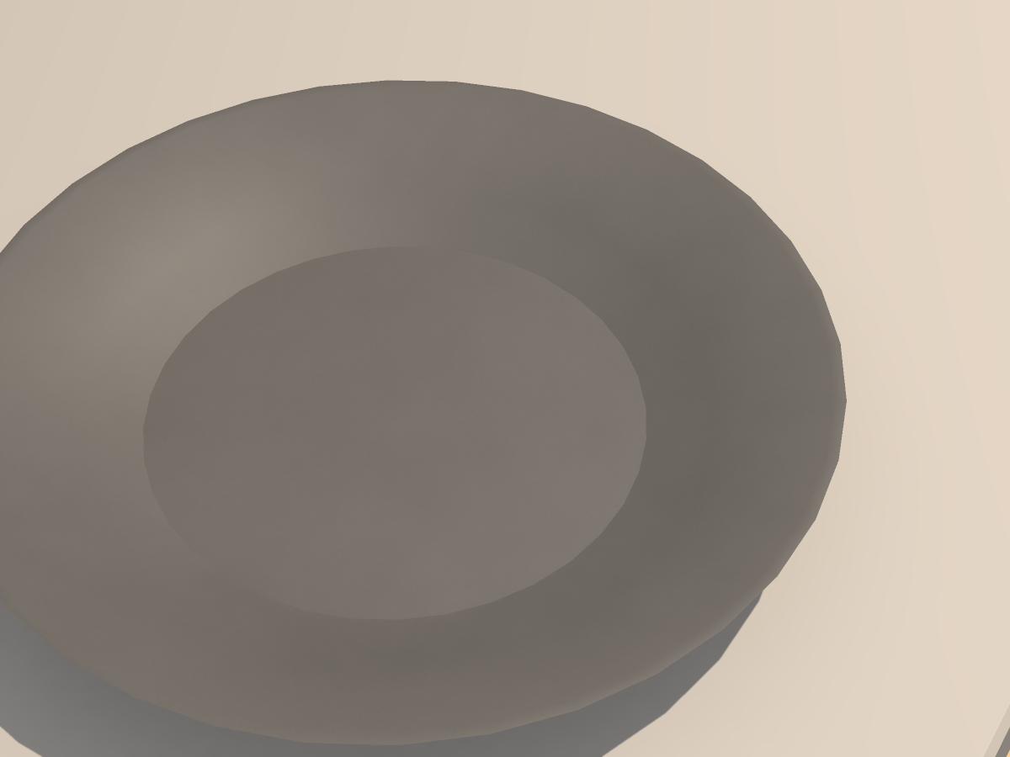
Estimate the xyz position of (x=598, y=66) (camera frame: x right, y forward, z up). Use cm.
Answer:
(2.8, 60.7, 9.4)

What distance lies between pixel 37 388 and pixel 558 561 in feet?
0.447

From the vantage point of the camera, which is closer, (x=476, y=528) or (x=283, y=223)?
(x=476, y=528)

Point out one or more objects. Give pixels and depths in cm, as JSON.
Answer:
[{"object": "plate", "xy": [403, 412], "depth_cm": 50.4}]

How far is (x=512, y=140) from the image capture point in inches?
21.85

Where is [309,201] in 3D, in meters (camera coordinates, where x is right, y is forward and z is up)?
(-0.053, 0.550, 0.048)

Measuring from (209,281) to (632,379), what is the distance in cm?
11.6

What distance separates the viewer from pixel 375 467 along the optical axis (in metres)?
0.492

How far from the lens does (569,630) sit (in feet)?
1.470

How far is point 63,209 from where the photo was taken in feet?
1.734

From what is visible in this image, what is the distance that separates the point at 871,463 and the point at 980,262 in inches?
3.22

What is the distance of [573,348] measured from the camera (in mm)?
519

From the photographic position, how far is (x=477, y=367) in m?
0.515

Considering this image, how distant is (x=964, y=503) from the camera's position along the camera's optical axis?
488mm

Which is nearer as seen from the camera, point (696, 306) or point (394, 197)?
point (696, 306)

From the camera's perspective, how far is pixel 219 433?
500 mm

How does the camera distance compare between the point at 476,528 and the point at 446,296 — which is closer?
the point at 476,528

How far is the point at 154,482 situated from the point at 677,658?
14.0 centimetres
